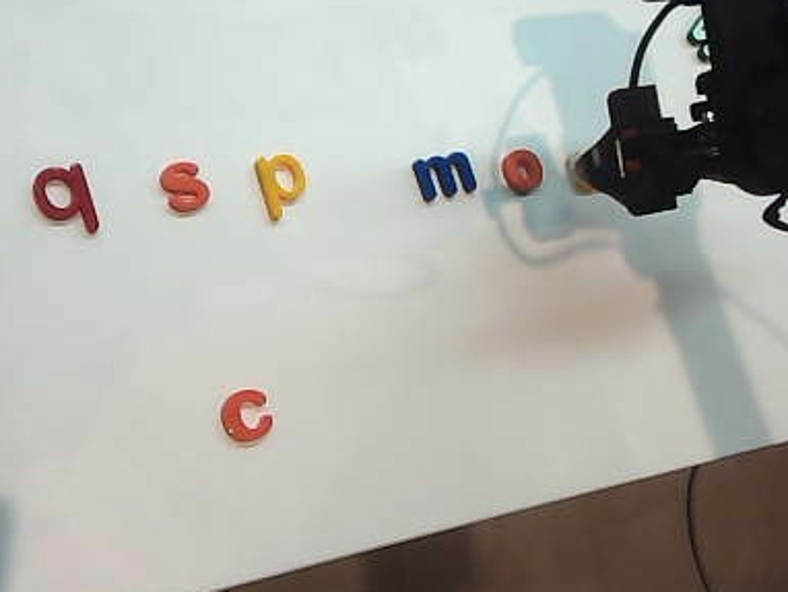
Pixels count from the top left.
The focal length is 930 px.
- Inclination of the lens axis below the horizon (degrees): 63°
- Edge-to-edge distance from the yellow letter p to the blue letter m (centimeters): 6 centimetres
